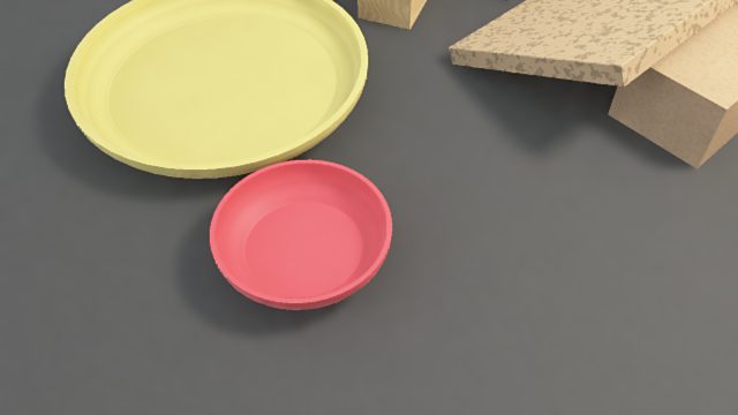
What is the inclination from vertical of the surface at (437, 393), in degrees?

about 90 degrees

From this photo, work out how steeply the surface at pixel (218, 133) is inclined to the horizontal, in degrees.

about 0 degrees

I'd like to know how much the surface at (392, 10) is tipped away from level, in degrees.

about 90 degrees

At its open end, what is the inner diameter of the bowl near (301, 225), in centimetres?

about 8 cm

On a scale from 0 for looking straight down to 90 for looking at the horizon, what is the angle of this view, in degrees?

about 40 degrees

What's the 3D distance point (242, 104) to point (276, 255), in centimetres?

about 11 cm

